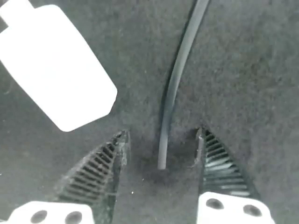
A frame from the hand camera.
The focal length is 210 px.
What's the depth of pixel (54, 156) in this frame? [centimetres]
Roughly 14.4 cm from the viewpoint.
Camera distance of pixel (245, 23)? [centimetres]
Around 9.4 cm.
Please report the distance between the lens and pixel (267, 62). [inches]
4.0 in from the camera.
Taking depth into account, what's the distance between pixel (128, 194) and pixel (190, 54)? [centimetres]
Straight line: 11.1 cm.
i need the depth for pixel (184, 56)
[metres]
Close to 0.102 m.
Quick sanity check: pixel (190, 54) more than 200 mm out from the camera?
No.
